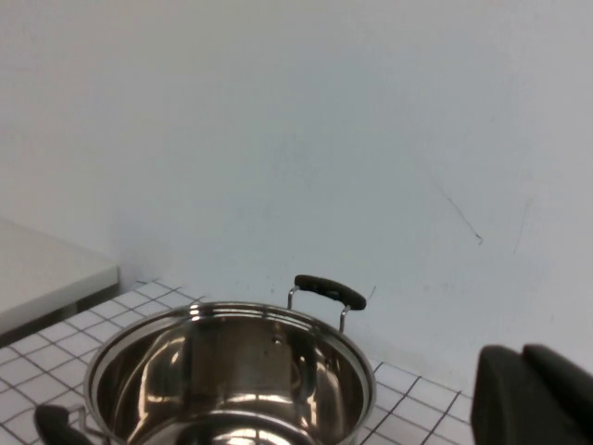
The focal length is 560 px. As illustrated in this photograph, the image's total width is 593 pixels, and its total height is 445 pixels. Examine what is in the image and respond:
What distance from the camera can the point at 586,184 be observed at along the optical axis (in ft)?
1.721

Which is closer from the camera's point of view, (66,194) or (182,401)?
(182,401)

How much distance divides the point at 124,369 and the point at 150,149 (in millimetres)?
406

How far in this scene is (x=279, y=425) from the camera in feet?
1.762

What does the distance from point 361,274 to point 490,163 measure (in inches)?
7.92

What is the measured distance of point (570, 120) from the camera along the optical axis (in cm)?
51.8

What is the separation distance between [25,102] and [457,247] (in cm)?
71.4

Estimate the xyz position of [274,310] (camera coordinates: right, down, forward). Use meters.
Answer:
(-0.019, 0.071, 0.531)

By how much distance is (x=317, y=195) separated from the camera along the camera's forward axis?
0.678m

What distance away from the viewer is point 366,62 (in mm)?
602

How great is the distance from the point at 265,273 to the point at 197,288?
12.8cm

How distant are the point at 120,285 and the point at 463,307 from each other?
0.551m

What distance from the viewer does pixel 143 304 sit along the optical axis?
2.536 ft

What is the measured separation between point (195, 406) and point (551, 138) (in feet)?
1.368

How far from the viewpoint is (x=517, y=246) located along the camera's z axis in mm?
573

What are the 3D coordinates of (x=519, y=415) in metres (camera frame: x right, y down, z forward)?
(0.035, 0.028, 0.088)

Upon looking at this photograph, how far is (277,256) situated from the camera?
2.412 feet

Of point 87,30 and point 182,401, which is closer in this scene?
point 182,401

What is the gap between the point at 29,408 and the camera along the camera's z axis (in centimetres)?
57.0

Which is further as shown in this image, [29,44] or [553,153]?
[29,44]

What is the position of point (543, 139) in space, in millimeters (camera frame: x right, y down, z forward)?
(234, -90, 534)
